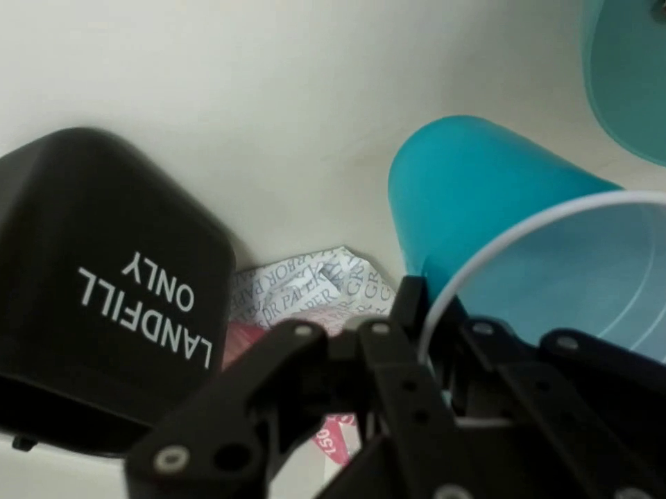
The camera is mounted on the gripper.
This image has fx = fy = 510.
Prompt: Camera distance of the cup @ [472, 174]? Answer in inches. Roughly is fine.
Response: About 6 inches.

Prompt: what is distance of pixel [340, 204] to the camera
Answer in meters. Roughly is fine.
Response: About 0.38 meters.

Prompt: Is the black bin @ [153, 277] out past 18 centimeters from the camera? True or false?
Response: True.

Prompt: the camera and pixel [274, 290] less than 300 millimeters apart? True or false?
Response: False.

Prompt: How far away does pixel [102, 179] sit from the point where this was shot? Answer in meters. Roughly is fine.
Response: About 0.31 meters.

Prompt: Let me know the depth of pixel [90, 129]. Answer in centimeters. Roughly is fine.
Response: About 32 centimeters.

